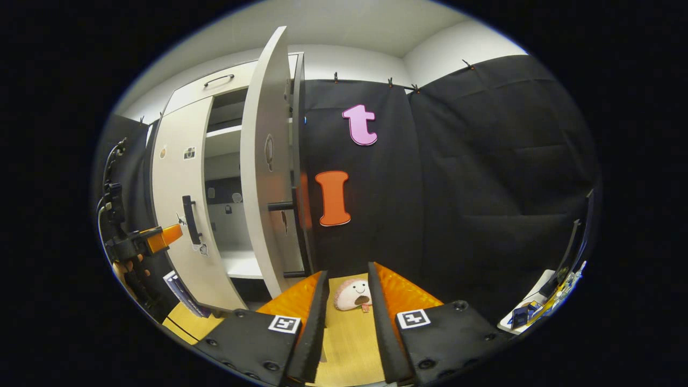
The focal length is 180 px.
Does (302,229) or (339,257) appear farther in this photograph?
(339,257)

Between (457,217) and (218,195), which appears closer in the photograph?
(218,195)

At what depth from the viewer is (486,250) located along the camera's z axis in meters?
0.60

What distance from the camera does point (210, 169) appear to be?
0.57 m

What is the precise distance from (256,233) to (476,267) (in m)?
0.98

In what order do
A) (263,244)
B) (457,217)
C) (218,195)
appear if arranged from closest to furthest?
(263,244), (218,195), (457,217)

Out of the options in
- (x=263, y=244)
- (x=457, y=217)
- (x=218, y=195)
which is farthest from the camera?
(x=457, y=217)

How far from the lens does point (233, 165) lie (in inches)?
23.58

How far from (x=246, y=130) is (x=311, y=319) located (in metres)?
0.17

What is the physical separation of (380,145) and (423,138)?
11.47 inches

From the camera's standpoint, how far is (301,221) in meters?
0.18

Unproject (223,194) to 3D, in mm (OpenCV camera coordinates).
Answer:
(-515, -14, 597)

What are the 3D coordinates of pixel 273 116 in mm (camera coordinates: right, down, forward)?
(-101, -130, 204)

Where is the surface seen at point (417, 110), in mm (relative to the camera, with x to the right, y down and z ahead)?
(470, -641, 909)

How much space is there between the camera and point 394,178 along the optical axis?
91.5 centimetres

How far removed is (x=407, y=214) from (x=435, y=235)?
22.5 cm

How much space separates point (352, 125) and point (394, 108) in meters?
0.33

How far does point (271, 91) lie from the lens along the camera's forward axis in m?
0.17

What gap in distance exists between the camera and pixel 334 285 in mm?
806

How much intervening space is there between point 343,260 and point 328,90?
110.4 cm

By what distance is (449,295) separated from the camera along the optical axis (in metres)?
0.75

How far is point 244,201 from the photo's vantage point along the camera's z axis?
0.14 m
